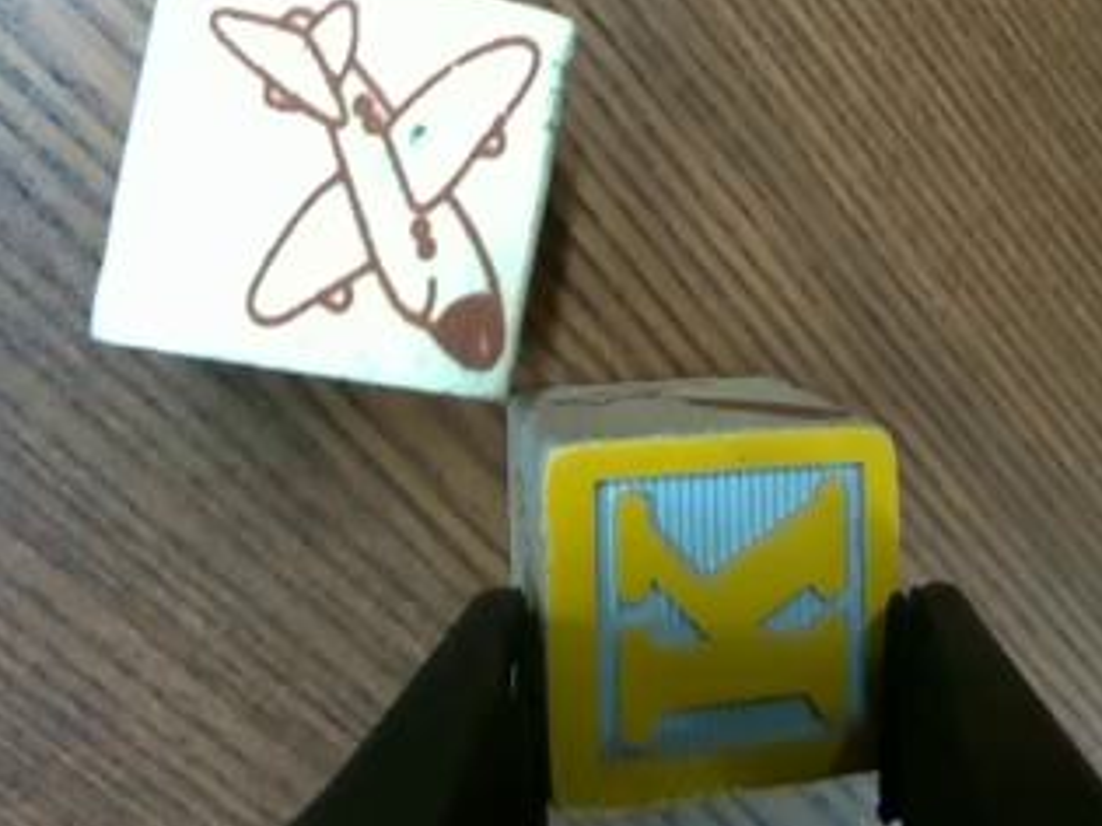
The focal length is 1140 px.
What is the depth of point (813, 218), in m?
0.128
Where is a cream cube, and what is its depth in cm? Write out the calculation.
Location: (348, 96)
Opposite edges: (132, 128), (540, 210)
Size in the image = sqrt((540 - 132)^2 + (210 - 128)^2) = 416 px
True size: about 2.9 cm
Distance from the camera = focal length * true size / size in the image = 1140 * 2.9 / 416 = 7.9 cm
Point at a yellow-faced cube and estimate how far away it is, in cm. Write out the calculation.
Location: (704, 484)
Opposite edges: (534, 599), (897, 579)
Size in the image = sqrt((897 - 534)^2 + (599 - 579)^2) = 364 px
True size: about 2.9 cm
Distance from the camera = focal length * true size / size in the image = 1140 * 2.9 / 364 = 9.1 cm
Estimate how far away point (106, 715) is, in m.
0.105
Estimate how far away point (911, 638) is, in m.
0.085
